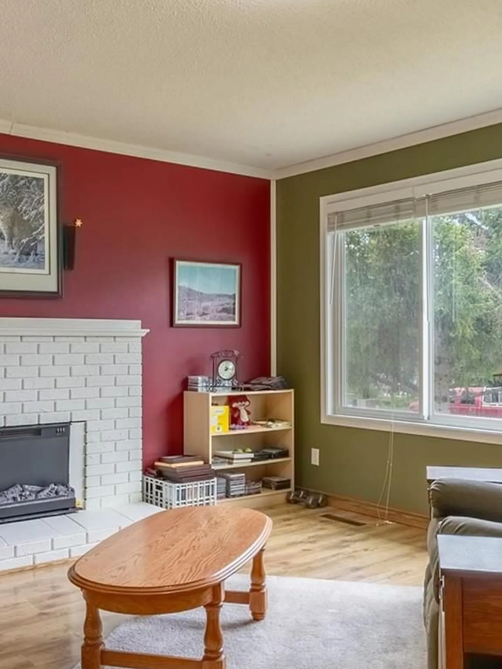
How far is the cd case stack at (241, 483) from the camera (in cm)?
475.0
